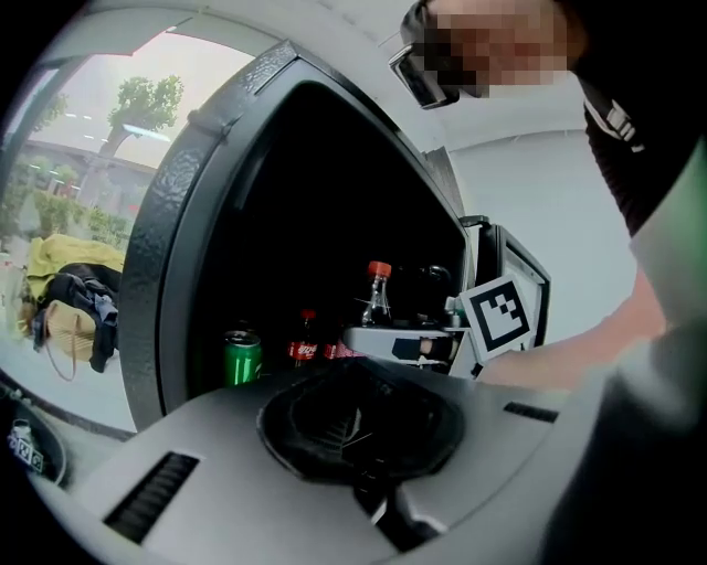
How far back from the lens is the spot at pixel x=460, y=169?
1.474 meters
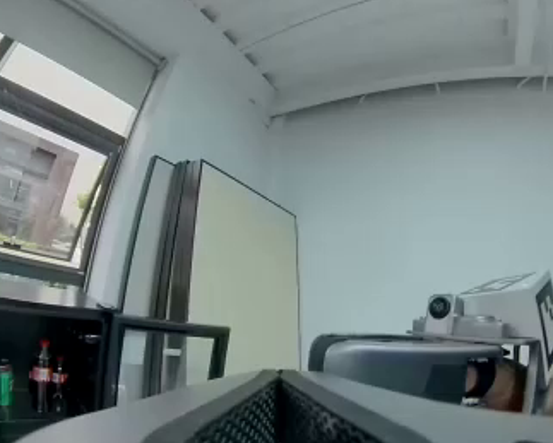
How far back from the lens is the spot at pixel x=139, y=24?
1.355 meters
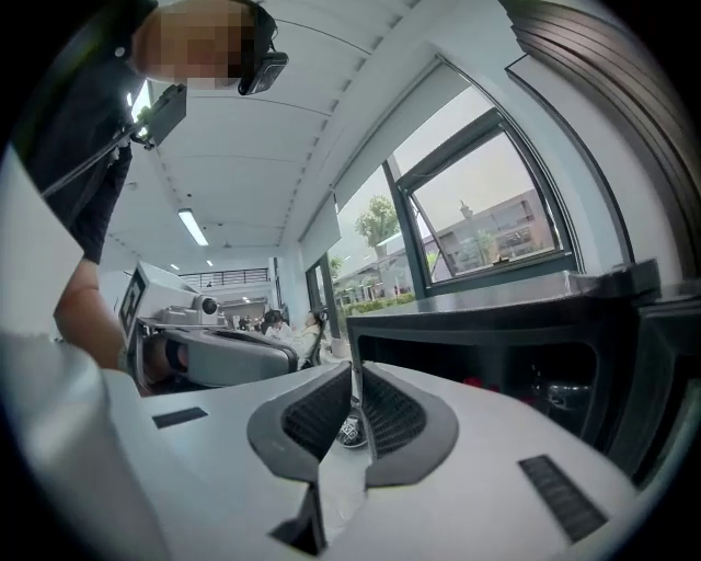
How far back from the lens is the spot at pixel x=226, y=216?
2.371 meters
